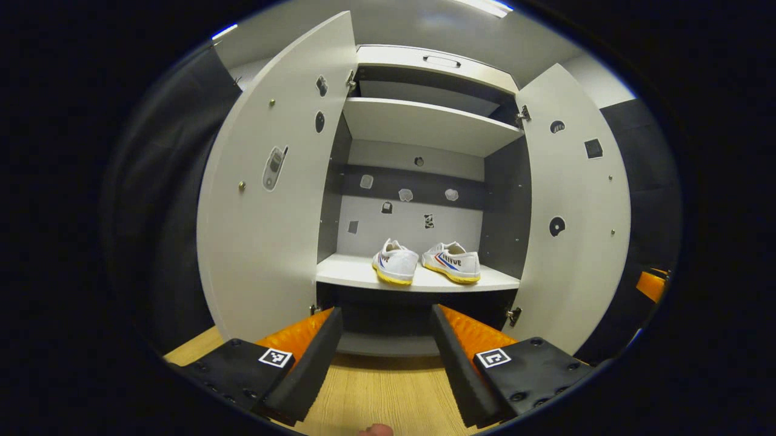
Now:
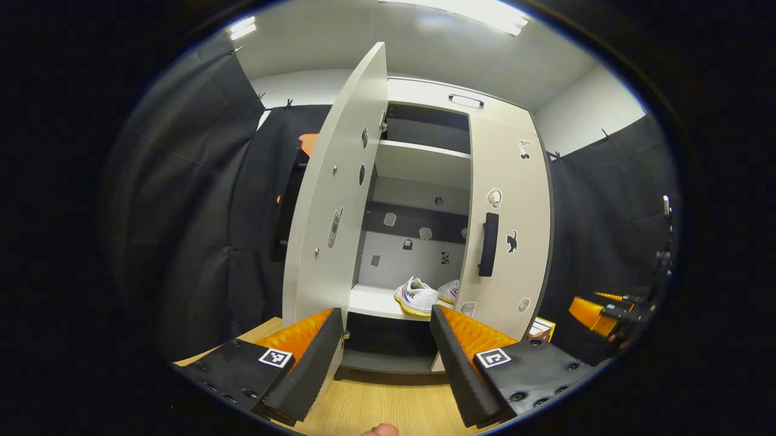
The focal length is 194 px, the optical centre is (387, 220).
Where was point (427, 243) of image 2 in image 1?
[408, 206]
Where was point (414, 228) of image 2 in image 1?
[393, 190]
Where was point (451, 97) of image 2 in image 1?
[425, 57]
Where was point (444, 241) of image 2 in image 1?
[427, 203]
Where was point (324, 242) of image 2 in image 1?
[257, 179]
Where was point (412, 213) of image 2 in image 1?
[391, 175]
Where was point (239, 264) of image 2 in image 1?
hidden
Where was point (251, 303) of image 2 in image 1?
hidden
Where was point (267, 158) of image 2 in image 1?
hidden
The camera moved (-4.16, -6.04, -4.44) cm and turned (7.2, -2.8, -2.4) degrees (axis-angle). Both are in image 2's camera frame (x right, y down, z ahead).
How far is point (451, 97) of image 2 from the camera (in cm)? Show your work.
In image 1: (425, 57)
Lens distortion: too large to triangulate
Depth ≈ 47.1 cm
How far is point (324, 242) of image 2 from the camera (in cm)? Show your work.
In image 1: (257, 179)
Lens distortion: too large to triangulate
Depth ≈ 21.0 cm
